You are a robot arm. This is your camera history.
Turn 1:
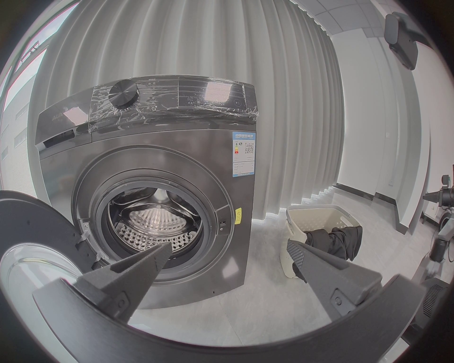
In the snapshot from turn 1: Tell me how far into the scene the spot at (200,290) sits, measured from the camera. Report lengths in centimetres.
39.9 centimeters
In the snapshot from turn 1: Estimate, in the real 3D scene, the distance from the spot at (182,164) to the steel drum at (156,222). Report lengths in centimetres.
44.3 centimeters
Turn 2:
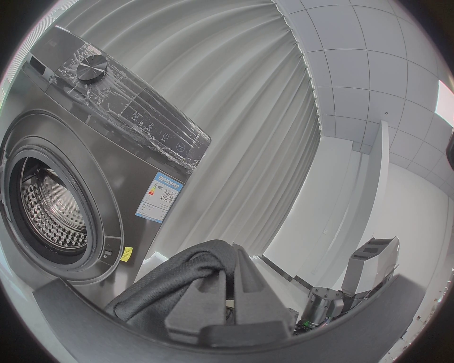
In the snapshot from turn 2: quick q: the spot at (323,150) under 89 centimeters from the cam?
No
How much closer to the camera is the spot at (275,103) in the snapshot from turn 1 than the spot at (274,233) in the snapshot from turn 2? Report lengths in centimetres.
126.0 centimeters
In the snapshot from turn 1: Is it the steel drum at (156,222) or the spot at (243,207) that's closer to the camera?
The spot at (243,207)
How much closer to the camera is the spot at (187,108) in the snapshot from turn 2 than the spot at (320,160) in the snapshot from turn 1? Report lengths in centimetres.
67.6 centimeters
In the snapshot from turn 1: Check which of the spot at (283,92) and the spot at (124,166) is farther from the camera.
The spot at (283,92)
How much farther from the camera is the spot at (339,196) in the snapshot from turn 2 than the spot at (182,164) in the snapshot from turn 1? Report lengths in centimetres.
147.1 centimeters
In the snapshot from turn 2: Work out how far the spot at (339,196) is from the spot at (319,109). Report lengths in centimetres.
165.3 centimeters
